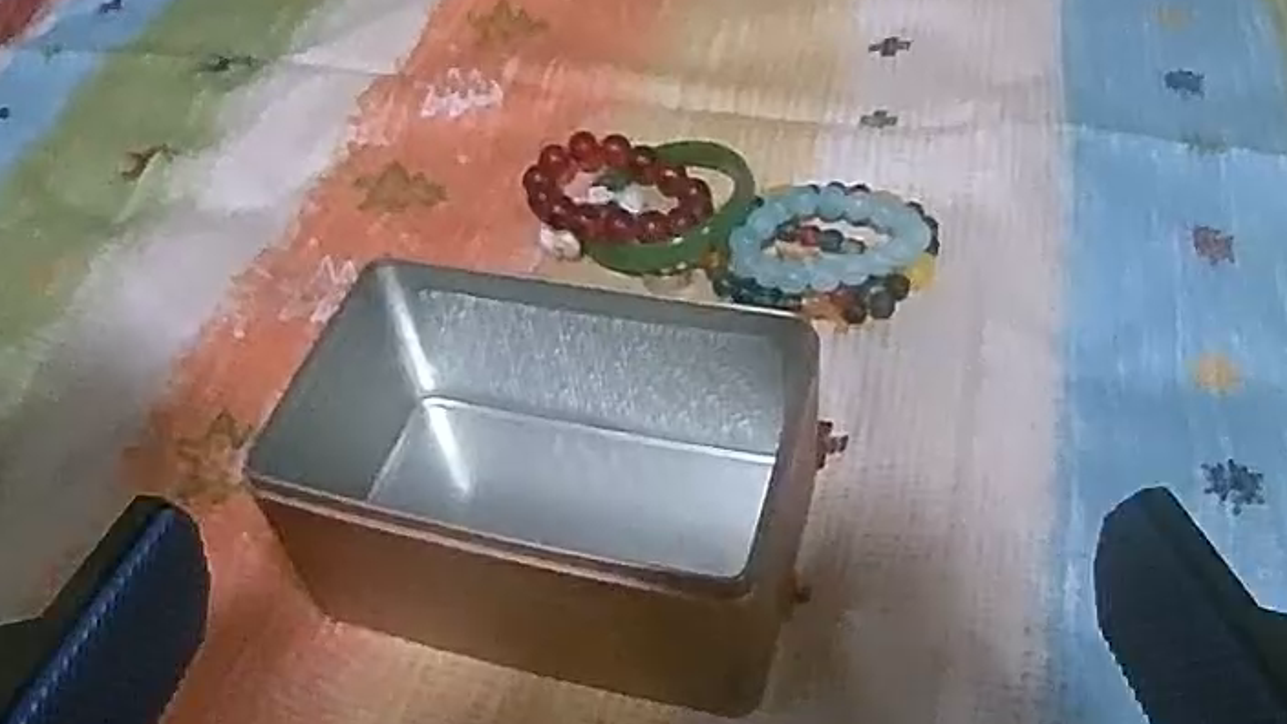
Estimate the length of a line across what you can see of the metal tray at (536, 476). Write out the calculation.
Real size ≈ 11.1 cm
Edge pixels: (492, 661), (567, 286)
Apparent size = √((567 − 492)² + (661 − 286)²) = 382 px
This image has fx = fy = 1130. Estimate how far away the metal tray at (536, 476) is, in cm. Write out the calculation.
Depth = focal length × real size / apparent size = 1130 × 11.1 / 382 = 32.8 cm
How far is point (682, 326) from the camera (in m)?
0.322
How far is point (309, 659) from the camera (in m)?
0.300
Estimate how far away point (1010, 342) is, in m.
0.377
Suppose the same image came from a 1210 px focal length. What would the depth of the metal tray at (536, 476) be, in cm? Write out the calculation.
Depth = focal length × real size / apparent size = 1210 × 11.1 / 382 = 35.2 cm
